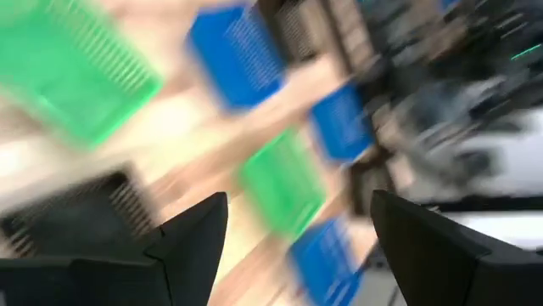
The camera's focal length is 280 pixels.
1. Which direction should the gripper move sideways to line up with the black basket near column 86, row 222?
left
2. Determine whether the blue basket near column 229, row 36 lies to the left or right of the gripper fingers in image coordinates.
left
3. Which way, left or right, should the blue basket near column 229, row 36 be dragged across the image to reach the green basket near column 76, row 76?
left
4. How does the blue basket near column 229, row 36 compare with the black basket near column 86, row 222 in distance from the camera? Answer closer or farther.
farther
